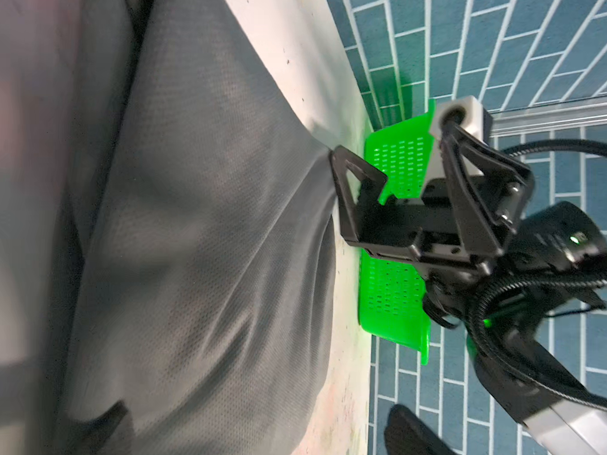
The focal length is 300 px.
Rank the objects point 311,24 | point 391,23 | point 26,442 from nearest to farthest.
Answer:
point 26,442 < point 311,24 < point 391,23

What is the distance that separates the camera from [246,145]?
0.476 feet

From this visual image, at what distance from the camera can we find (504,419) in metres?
0.61

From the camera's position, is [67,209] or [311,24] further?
[311,24]

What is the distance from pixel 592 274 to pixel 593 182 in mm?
464

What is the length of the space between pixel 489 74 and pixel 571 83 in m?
0.14

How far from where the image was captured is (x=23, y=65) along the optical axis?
0.07 m

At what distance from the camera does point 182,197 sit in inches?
4.26

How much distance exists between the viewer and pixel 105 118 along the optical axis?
0.09m

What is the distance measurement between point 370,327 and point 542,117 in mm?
498

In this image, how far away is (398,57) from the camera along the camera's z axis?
1.605 feet

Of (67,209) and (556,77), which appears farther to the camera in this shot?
(556,77)

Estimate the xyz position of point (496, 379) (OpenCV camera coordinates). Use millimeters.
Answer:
(160, 121, 276)

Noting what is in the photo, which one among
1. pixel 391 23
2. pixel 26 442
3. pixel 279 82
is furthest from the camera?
pixel 391 23

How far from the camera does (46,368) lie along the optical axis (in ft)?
0.23

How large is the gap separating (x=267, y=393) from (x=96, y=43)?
0.17m

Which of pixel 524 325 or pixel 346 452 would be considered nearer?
pixel 524 325

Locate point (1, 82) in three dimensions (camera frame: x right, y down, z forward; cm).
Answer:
(-7.3, -3.3, 6.4)

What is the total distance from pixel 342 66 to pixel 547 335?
0.60 meters

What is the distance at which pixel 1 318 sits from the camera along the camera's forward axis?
6.2 cm

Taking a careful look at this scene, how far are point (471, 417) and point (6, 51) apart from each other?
79.2 centimetres

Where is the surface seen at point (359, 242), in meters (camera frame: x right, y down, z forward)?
(0.046, 0.013, 0.267)

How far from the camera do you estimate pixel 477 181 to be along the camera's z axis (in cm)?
21.2
